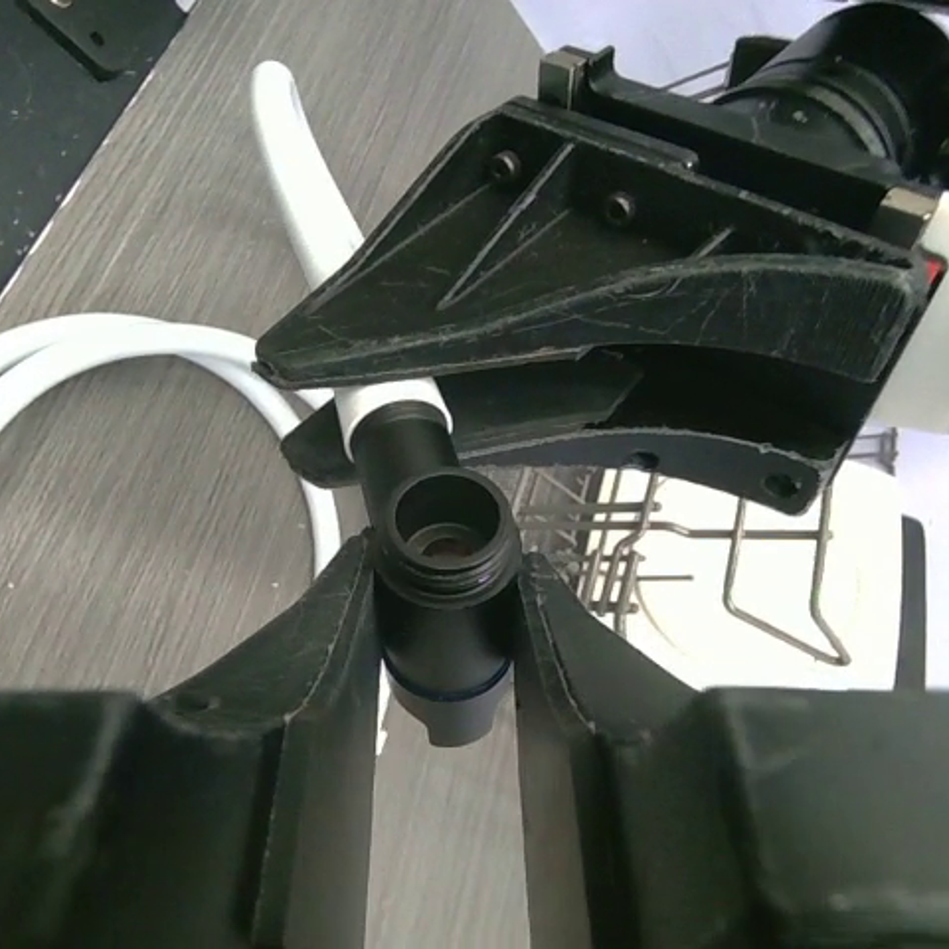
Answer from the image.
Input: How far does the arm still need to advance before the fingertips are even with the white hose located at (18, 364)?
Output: 5.5 inches
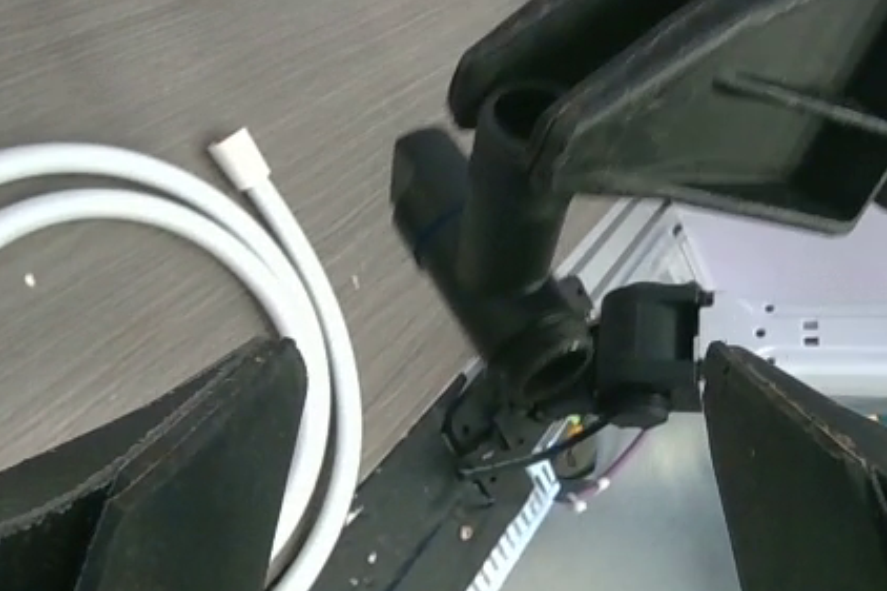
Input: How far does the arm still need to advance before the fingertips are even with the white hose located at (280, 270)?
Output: 7.8 inches
